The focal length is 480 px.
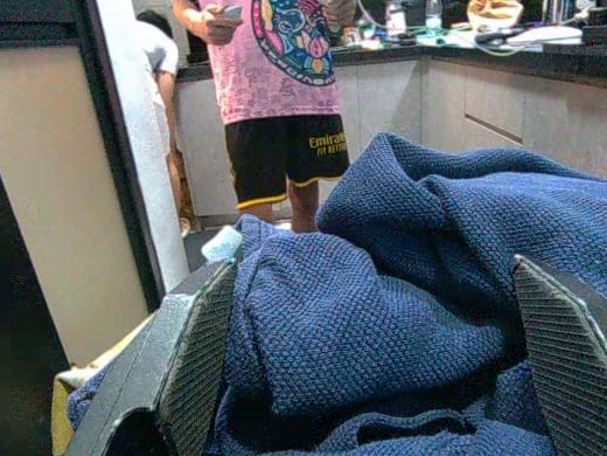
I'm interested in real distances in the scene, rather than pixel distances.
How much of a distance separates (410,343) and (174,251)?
108.5 centimetres

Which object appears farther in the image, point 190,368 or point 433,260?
point 433,260

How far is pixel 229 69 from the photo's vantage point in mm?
1134

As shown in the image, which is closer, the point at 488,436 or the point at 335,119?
the point at 488,436

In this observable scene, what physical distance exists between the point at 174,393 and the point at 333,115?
1.195 metres

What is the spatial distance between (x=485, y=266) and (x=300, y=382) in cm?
5.0

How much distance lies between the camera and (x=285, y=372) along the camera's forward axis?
9.0cm

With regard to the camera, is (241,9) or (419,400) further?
(241,9)

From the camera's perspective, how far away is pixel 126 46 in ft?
3.132

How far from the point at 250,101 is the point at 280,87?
0.264ft

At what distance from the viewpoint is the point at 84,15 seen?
850 millimetres

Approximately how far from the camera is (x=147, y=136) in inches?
40.27

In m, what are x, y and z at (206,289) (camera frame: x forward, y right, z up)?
(0.092, -0.019, -0.012)

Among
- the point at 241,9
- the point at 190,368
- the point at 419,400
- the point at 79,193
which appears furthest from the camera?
the point at 241,9

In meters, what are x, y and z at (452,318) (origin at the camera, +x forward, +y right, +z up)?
(0.110, 0.035, -0.021)

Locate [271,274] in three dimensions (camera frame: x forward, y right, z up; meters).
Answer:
(0.111, -0.007, -0.011)

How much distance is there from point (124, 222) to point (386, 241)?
92.3 cm

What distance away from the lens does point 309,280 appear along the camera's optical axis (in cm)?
10.8

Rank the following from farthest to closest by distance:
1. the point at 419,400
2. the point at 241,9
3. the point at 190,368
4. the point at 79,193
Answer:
the point at 241,9 > the point at 79,193 > the point at 419,400 > the point at 190,368

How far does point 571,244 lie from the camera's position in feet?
0.338

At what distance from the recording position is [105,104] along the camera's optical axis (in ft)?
2.943

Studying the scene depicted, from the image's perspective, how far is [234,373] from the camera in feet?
0.315

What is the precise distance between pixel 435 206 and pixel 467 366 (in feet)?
0.121
